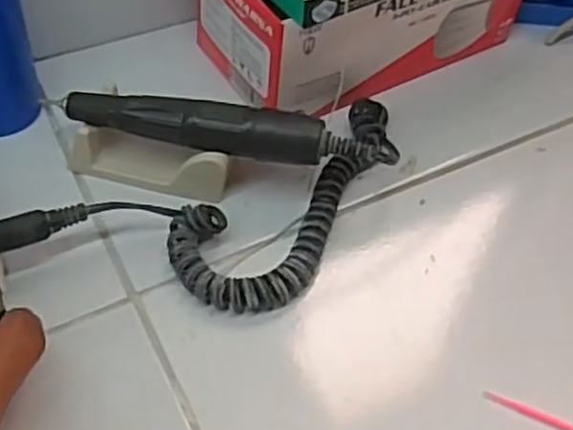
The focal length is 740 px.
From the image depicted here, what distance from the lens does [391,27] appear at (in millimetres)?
428

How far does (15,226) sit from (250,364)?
52.2 cm

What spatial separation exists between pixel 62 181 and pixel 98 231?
4.2cm

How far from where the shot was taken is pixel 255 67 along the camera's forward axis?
0.43 meters

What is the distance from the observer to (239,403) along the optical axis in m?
0.84

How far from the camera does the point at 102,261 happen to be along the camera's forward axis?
0.39 metres

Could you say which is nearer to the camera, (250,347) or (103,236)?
(103,236)

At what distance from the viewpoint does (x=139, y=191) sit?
413 mm

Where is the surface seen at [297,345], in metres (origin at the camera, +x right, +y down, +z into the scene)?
(0.012, 0.146, 0.865)

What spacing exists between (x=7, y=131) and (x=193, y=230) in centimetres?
13.4

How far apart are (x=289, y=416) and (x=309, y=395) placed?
3.1cm

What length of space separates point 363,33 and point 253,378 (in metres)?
0.52

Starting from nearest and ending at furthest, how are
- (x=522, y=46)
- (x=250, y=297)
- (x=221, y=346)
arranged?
(x=250, y=297) → (x=522, y=46) → (x=221, y=346)

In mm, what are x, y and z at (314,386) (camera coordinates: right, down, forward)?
(31, 191, 863)

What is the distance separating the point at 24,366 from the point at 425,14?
0.971 ft

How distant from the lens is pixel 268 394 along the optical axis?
0.86 meters

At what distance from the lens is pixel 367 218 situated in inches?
33.38

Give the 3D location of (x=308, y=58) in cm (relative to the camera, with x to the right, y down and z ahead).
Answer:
(1.2, -8.8, 40.9)

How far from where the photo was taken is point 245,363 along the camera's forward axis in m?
0.85

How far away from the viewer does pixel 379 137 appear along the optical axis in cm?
43.1

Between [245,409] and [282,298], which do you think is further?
[245,409]

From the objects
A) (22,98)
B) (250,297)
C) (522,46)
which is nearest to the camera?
(250,297)

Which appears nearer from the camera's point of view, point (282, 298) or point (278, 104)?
point (282, 298)
